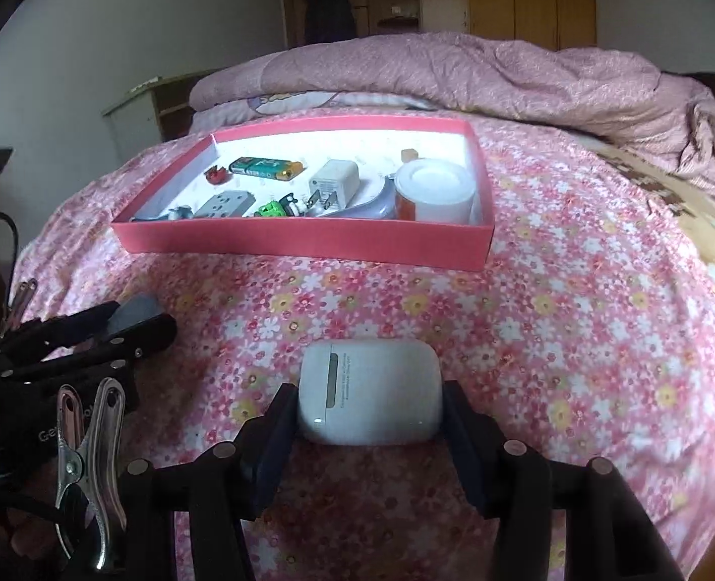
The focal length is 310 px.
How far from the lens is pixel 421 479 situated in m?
0.096

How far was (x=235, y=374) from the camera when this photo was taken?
0.436 ft

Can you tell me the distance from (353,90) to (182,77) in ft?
3.619

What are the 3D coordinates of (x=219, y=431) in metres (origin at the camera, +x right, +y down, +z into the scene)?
(-0.060, 0.060, 0.115)

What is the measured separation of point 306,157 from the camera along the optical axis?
0.273 metres

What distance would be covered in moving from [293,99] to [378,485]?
84.8 cm

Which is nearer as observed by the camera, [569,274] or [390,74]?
[569,274]

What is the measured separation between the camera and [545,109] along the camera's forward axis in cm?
47.7

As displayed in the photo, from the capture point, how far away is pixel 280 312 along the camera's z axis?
15.5 centimetres

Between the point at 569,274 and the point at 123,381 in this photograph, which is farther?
the point at 569,274

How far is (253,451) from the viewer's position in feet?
0.242

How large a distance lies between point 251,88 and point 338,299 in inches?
32.21

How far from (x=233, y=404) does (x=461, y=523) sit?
4.14 inches

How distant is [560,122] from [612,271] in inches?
22.64

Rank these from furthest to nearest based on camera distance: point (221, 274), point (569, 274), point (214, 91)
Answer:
1. point (214, 91)
2. point (221, 274)
3. point (569, 274)

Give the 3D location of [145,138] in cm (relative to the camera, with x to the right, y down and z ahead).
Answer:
(-101.4, -73.7, 109.5)

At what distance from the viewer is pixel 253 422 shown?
8.8 centimetres

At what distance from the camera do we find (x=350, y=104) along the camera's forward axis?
679mm

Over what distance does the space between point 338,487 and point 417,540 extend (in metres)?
0.035

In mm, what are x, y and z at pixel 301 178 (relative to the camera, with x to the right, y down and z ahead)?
(-47, -94, 246)

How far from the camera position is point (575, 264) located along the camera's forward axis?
0.507 ft

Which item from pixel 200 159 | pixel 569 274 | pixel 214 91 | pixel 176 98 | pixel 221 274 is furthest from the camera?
pixel 176 98
